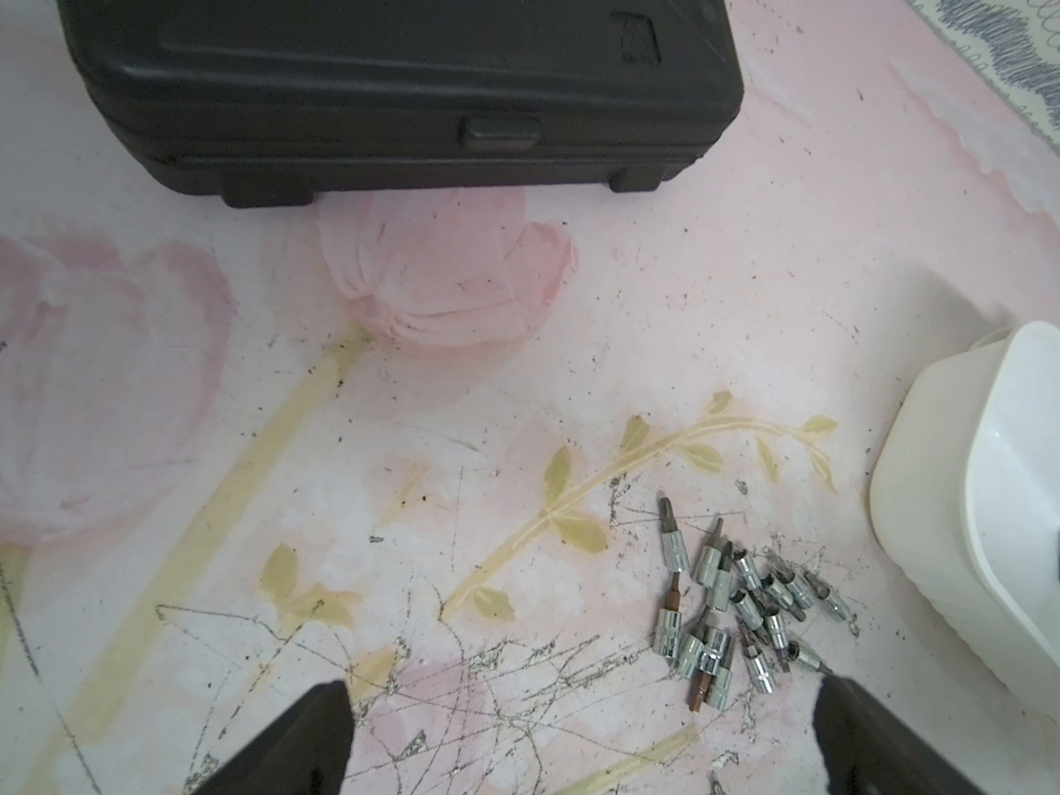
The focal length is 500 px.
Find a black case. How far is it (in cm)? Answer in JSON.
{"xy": [265, 102], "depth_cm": 14.3}
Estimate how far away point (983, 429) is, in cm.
25.3
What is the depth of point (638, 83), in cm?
19.1
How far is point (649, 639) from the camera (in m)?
0.239
